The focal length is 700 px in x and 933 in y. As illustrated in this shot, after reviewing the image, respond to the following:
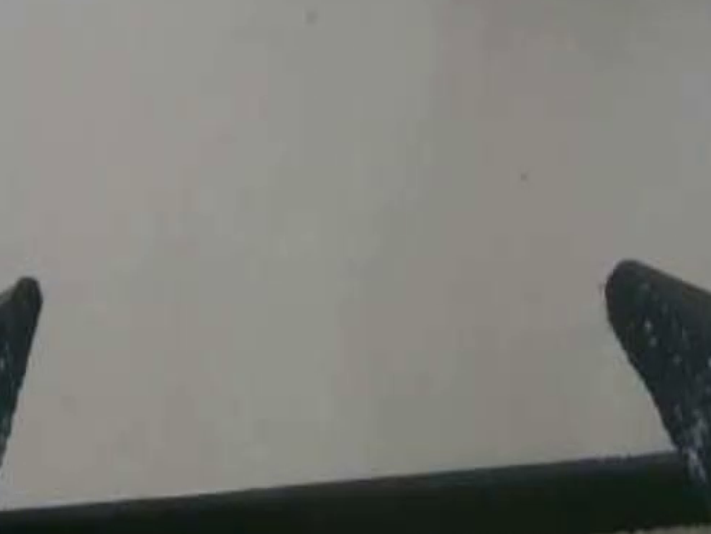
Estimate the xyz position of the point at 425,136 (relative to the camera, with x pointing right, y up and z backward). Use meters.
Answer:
(0.044, 0.063, -0.459)

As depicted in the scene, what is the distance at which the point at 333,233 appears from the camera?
479mm

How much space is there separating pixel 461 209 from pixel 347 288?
8.7 centimetres

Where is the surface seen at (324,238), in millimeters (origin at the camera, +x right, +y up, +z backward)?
(-21, 14, -479)

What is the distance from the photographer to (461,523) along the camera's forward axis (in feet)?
1.917

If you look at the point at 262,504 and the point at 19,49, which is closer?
the point at 19,49

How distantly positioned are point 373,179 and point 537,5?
126 mm

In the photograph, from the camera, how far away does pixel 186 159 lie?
1.462ft

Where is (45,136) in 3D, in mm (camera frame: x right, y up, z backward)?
(-197, 62, -428)

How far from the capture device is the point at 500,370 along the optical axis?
1.762ft

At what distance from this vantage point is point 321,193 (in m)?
0.466

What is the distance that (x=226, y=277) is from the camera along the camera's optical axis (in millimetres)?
482

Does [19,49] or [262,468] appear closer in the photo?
[19,49]

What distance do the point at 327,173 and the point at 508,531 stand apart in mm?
279

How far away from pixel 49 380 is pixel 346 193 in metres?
0.242

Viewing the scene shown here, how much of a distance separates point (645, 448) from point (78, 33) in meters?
0.474

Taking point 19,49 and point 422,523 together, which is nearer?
point 19,49

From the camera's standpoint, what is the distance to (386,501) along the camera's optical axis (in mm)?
570

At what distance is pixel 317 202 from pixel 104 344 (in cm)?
17.4

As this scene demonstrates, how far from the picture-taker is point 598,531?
1.965ft

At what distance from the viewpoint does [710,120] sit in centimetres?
47.7
